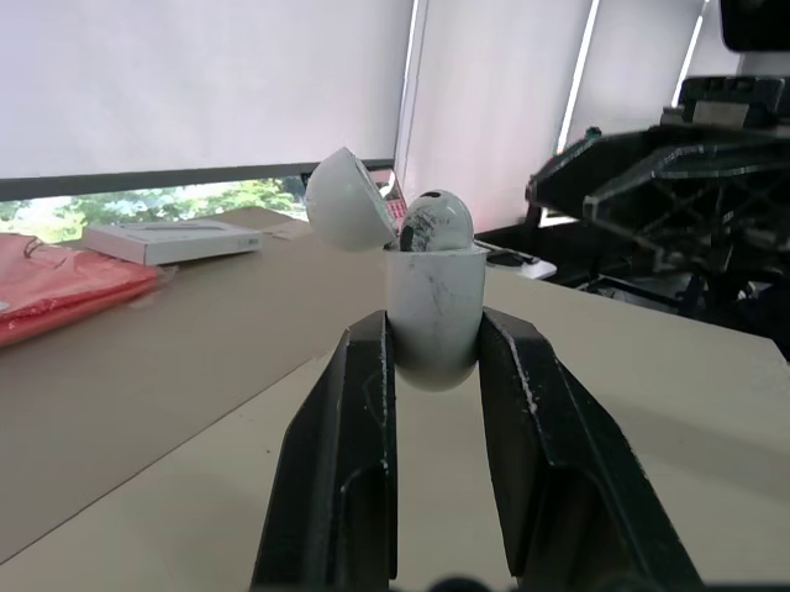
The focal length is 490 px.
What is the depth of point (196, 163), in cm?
81.5
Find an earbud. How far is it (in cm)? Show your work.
Position in the image: (437, 222)
Opposite edges: (404, 220), (472, 220)
Span in pixels = 472 - 404 = 68 px
True span ≈ 1.3 cm
Distance from the camera = focal length * true span / span in pixels = 490 * 1.3 / 68 = 9.4 cm
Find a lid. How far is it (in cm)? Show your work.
Position in the image: (349, 216)
Opposite edges: (319, 163), (368, 249)
Span in pixels = sqrt((368 - 319)^2 + (249 - 163)^2) = 99 px
True span ≈ 2.0 cm
Distance from the camera = focal length * true span / span in pixels = 490 * 2.0 / 99 = 9.9 cm
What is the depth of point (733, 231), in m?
0.157
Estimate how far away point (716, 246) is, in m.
0.160
